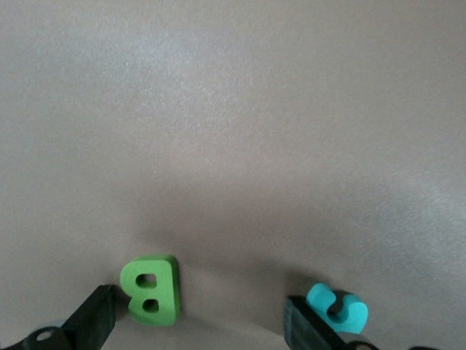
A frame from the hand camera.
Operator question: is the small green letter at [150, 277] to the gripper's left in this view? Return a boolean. True
